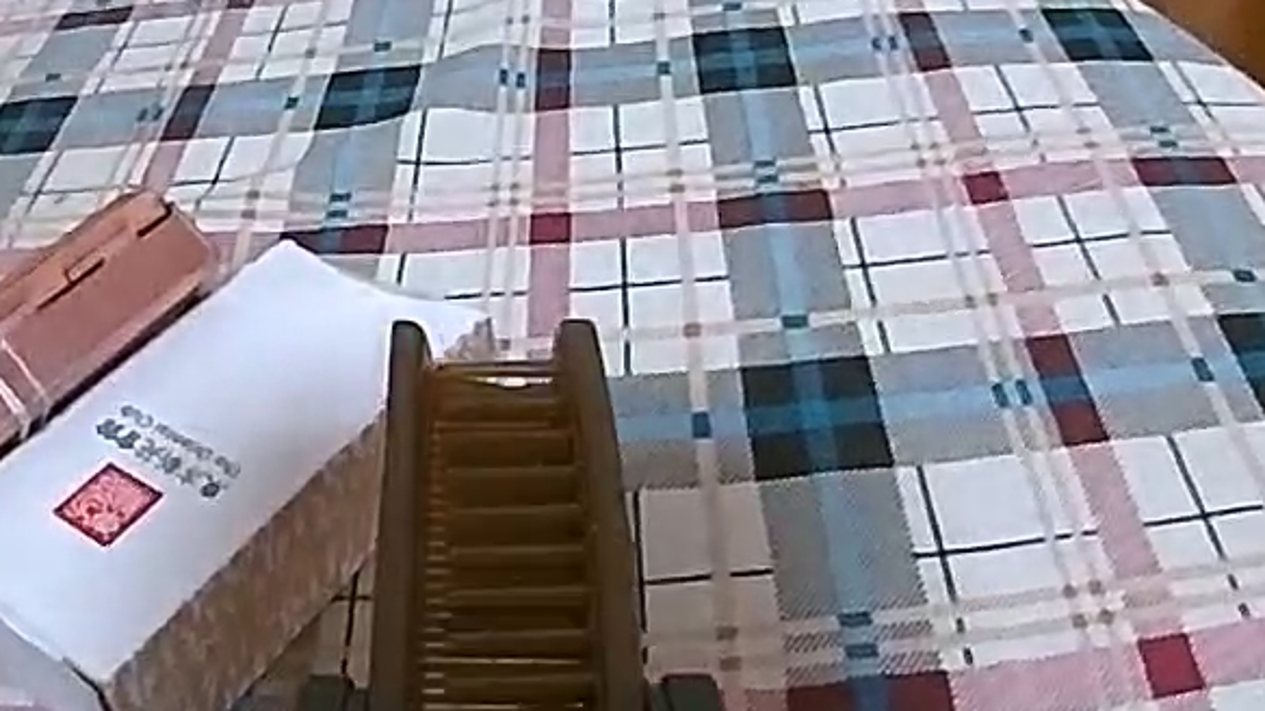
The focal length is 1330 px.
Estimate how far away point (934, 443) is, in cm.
18.9
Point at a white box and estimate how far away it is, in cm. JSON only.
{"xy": [135, 556], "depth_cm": 15.7}
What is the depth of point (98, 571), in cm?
15.6
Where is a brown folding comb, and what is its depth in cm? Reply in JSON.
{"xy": [507, 662], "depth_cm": 11.7}
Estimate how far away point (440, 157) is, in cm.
26.3
